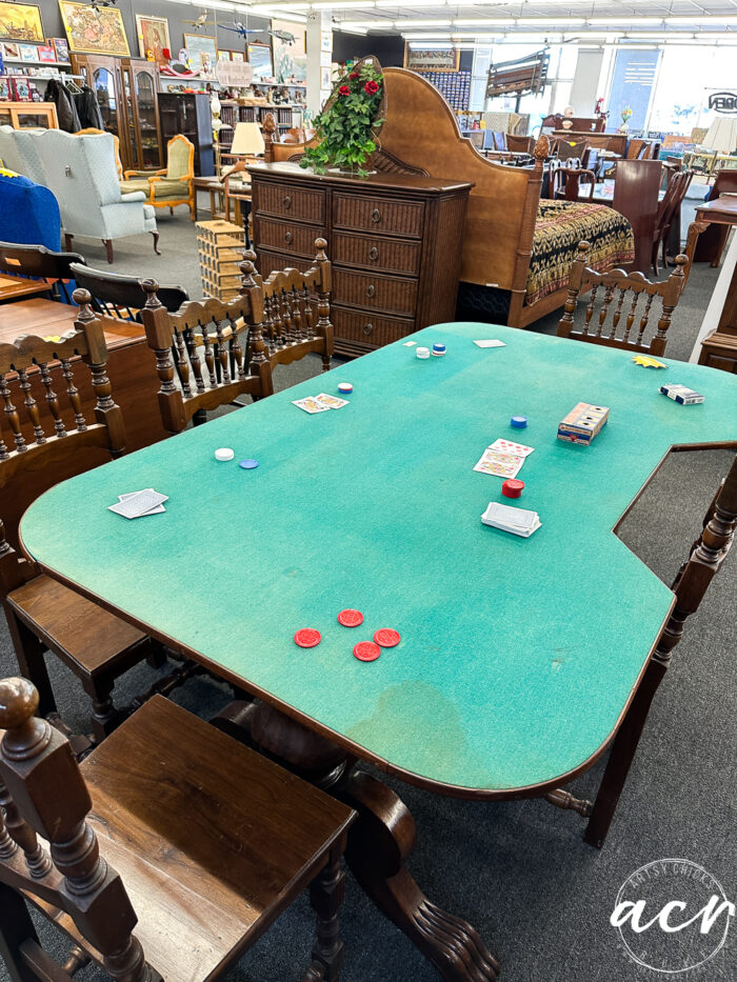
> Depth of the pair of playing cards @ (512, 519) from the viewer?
142.4cm.
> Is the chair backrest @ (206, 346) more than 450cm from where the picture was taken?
No.
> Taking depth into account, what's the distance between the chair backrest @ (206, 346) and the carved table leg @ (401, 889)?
123.2cm.
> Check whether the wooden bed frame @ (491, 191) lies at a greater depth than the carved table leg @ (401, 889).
Yes.
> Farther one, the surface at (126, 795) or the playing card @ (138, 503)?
The playing card @ (138, 503).
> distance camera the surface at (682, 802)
168.9cm.
